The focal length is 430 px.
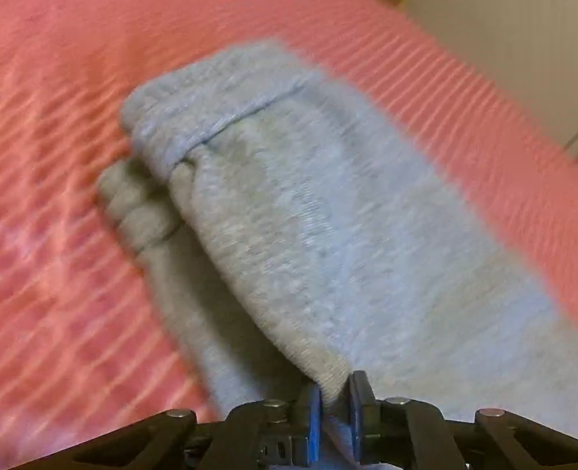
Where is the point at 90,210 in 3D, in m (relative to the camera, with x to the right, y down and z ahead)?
(-0.101, -0.014, 0.204)

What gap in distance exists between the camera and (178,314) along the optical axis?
17.7 cm

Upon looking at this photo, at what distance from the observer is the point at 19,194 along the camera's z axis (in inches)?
7.51

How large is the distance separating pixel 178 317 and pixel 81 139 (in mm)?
129

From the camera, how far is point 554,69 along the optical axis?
149.1 centimetres

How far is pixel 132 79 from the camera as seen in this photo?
0.278 metres

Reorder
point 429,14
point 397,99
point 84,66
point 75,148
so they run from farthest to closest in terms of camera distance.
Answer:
point 429,14
point 397,99
point 84,66
point 75,148

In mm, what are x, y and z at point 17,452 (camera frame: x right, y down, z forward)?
(-110, 81, 130)

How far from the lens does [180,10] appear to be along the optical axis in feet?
1.163

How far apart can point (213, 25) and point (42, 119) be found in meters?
0.194

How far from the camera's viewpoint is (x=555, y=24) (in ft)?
4.565

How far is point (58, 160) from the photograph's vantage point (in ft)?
0.704

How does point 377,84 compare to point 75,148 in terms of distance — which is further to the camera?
point 377,84

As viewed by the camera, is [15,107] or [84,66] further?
[84,66]

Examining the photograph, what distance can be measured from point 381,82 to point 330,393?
34.3cm

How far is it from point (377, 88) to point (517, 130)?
207 millimetres

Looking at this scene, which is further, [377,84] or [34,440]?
[377,84]

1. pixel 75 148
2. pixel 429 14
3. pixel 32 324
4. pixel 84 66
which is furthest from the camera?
pixel 429 14

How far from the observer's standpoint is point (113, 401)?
0.511ft

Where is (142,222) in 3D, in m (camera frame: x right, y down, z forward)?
(-0.068, -0.007, 0.193)

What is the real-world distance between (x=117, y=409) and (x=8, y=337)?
0.058m

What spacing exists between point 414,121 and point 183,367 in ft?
1.020

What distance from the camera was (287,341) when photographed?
5.72 inches
